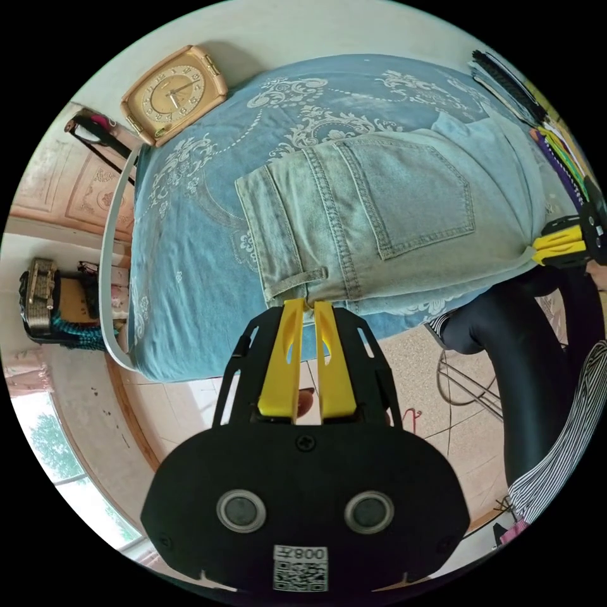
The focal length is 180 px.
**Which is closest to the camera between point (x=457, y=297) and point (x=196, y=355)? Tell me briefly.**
Between point (x=457, y=297) and point (x=196, y=355), the one closer to the camera is point (x=457, y=297).

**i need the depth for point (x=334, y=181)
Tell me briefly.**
The z-distance from the camera to point (x=334, y=181) is 0.276 m.

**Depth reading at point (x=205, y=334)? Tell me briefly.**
Point (x=205, y=334) has a depth from the camera of 0.352 m.

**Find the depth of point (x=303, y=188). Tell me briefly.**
Point (x=303, y=188) has a depth from the camera of 0.288 m.

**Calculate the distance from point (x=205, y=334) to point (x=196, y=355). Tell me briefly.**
Point (x=205, y=334) and point (x=196, y=355) sit about 0.064 m from each other.

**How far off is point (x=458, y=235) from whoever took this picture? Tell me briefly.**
The camera sees point (x=458, y=235) at a depth of 0.230 m.

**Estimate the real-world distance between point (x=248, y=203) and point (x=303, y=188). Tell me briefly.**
The Euclidean distance from point (x=248, y=203) to point (x=303, y=188) measures 0.117 m.

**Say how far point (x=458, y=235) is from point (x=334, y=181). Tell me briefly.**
Point (x=334, y=181) lies at a distance from point (x=458, y=235) of about 0.246 m.

